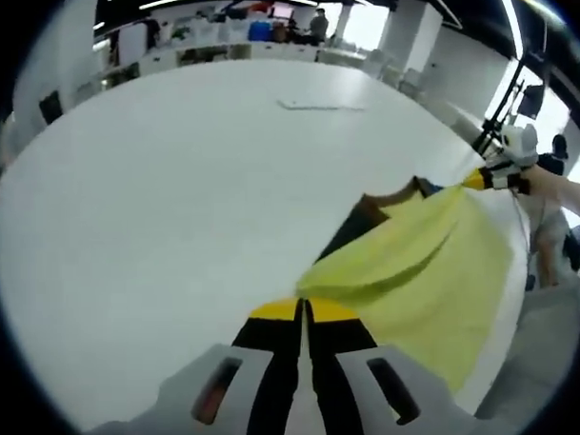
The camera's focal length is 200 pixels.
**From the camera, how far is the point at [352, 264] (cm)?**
16.2 cm.

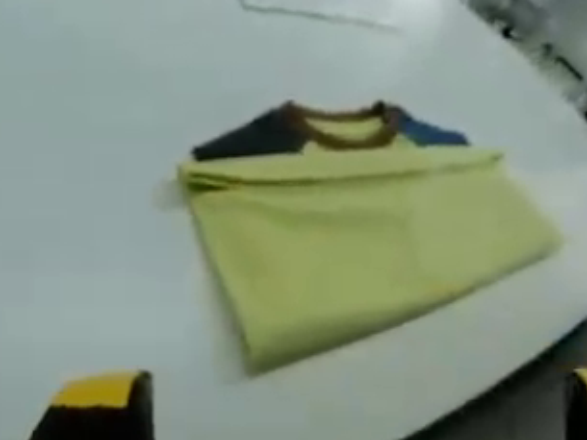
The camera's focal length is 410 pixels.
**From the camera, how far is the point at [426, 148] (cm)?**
42.6 cm.

